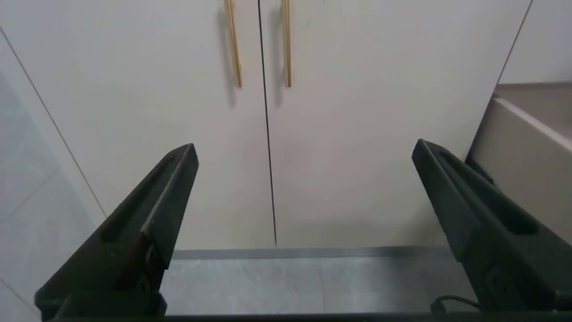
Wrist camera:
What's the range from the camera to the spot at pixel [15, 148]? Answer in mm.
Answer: 483
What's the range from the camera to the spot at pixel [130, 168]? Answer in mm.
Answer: 575
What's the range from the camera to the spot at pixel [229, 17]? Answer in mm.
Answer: 406
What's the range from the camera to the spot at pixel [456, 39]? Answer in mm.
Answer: 452
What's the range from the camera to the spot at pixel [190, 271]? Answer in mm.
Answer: 808
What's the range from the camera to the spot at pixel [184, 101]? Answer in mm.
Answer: 496
